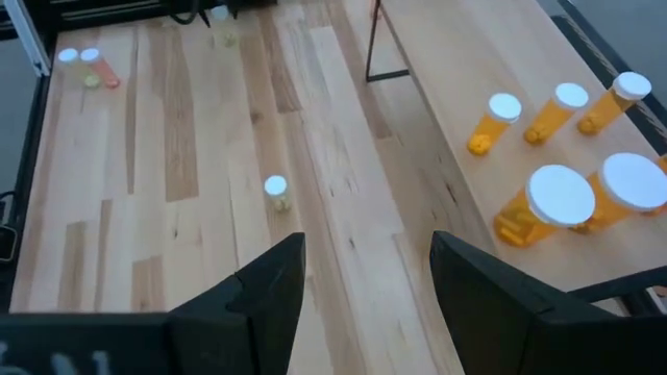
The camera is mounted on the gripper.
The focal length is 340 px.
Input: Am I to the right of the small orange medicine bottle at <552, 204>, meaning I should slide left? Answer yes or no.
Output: no
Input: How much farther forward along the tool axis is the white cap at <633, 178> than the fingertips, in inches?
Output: 5.2
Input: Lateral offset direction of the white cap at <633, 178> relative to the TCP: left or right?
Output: right
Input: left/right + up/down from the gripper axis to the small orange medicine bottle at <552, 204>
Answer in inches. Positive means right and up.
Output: (5.4, -1.4)
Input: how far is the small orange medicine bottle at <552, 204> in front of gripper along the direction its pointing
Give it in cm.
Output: 11.5
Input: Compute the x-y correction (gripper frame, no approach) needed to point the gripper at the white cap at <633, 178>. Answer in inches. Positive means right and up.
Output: (7.9, -0.9)
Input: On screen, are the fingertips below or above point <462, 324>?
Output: above
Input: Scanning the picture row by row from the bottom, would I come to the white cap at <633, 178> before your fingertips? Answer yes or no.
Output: no
